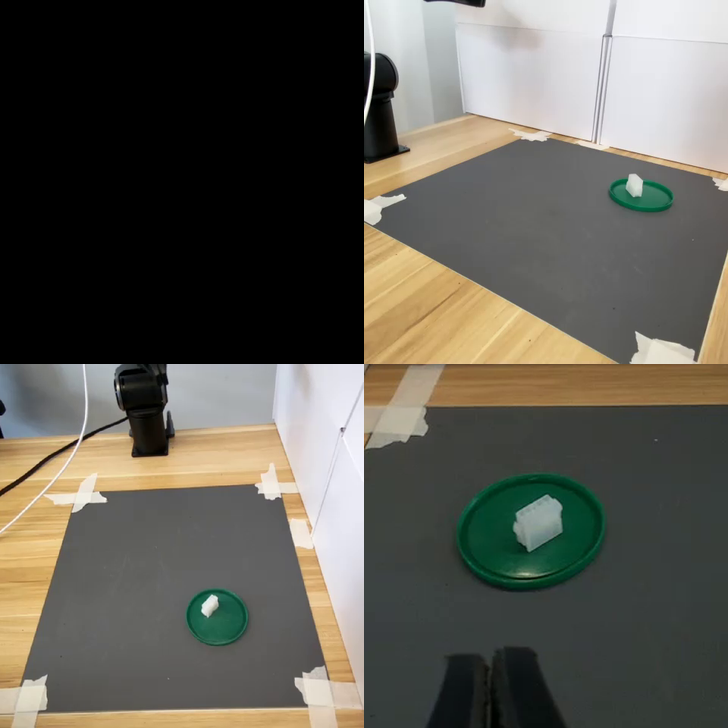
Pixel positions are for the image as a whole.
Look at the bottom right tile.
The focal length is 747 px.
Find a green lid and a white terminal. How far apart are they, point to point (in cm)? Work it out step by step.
Green lid: pixel (485, 548), depth ~ 43.7 cm
White terminal: pixel (538, 522), depth ~ 42.5 cm
Gap across the image ~ 3.3 cm
Depth gap = 43.7 - 42.5 = 1.2 cm
Straight-line distance = sqrt(gap across the image**2 + depth gap**2) = sqrt(3.3**2 + 1.2**2) = 3.5 cm
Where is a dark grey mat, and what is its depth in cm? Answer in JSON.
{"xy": [701, 614], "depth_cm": 38.4}
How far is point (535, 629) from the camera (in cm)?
39.7
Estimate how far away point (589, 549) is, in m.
0.42
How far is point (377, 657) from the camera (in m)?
0.41
